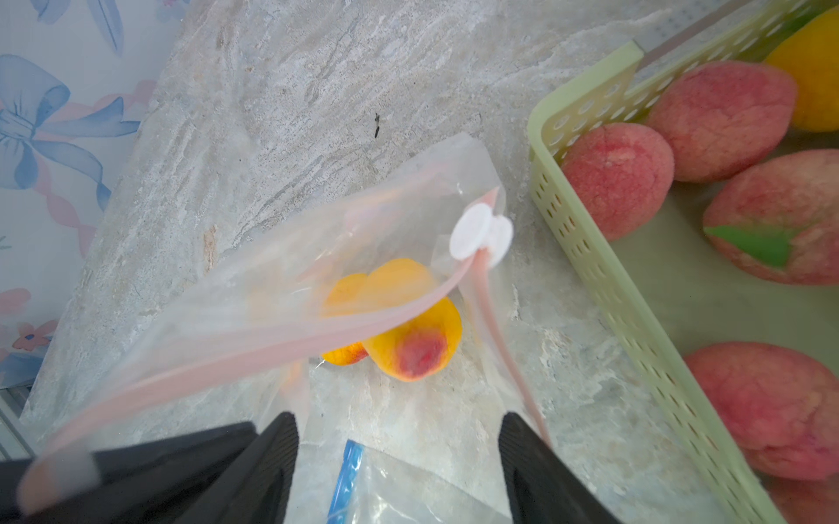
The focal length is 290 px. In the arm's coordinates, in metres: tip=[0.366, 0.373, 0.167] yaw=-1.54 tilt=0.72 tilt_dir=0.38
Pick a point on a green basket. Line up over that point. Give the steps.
Green basket: at (674, 297)
Going straight down, the gripper lands at: (456, 370)
Gap right in the picture ≈ 0.148 m
Gap up in the picture ≈ 0.049 m
Picture right, in the arm's axes = (cos(yaw), sin(yaw)) = (cos(-1.54), sin(-1.54)) = (0.031, -1.000)
Picture up, in the arm's axes = (-sin(yaw), cos(yaw)) = (1.000, 0.031)
Move = gap right × picture right + gap up × picture up = 0.148 × (0.031, -1.000) + 0.049 × (1.000, 0.031) = (0.054, -0.146) m
Goal = tip + move = (0.366, 0.373) + (0.054, -0.146) = (0.420, 0.227) m
Length of the move = √(0.054² + (-0.146)²) = 0.156 m
Lined up before the move (within 0.02 m)? 0.156 ≥ 0.02, so no
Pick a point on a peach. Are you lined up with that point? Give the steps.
Peach: at (721, 115)
Going straight down, the gripper lands at: (456, 370)
Gap right in the picture ≈ 0.154 m
Gap up in the picture ≈ 0.136 m
Picture right, in the arm's axes = (cos(yaw), sin(yaw)) = (cos(-1.54), sin(-1.54)) = (0.031, -1.000)
Picture up, in the arm's axes = (-sin(yaw), cos(yaw)) = (1.000, 0.031)
Move = gap right × picture right + gap up × picture up = 0.154 × (0.031, -1.000) + 0.136 × (1.000, 0.031) = (0.141, -0.150) m
Goal = tip + move = (0.366, 0.373) + (0.141, -0.150) = (0.507, 0.223) m
Length of the move = √(0.141² + (-0.150)²) = 0.206 m
Lined up (within 0.02 m)? 0.206 ≥ 0.02, so no
